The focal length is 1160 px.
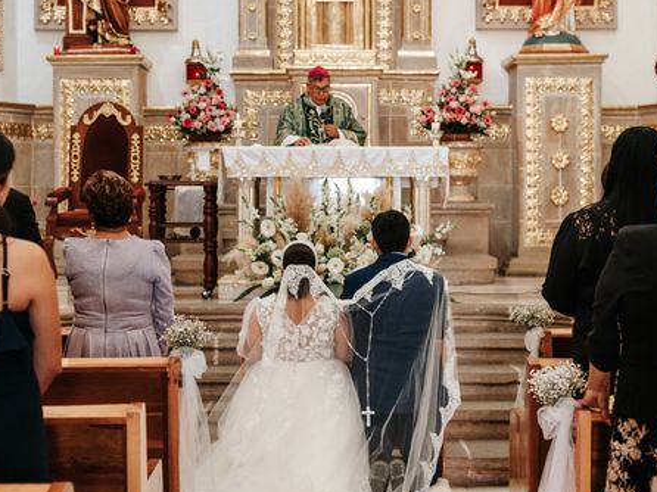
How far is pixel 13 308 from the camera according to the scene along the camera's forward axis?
9.29 ft

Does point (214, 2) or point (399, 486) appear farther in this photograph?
point (214, 2)

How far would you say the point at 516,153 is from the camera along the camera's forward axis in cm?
1193

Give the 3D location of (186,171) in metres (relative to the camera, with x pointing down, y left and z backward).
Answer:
(-0.77, 1.47, -12.00)

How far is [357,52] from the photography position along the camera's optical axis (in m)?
12.0

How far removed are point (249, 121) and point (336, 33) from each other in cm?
132

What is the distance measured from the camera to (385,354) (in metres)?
5.37

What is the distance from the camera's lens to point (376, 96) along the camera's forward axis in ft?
39.2

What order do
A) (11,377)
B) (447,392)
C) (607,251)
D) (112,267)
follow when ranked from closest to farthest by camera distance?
(11,377), (607,251), (112,267), (447,392)

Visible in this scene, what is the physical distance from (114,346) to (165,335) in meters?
0.22

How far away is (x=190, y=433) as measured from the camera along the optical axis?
5.05 meters

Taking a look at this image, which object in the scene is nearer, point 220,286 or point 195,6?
point 220,286

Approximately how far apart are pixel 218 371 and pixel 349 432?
7.91ft

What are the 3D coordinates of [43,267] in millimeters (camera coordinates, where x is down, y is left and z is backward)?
(52, 702, -2868)

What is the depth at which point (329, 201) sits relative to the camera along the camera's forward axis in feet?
24.2

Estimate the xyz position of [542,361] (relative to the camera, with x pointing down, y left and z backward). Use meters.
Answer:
(0.43, -0.79, -4.31)

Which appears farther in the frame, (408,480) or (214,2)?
(214,2)

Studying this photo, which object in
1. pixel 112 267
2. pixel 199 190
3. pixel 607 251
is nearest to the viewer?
pixel 607 251

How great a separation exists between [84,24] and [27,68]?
990 millimetres

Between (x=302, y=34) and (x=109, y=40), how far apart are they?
6.54 feet

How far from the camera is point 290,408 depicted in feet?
17.3

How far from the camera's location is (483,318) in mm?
8338

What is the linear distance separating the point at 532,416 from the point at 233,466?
1.55 m
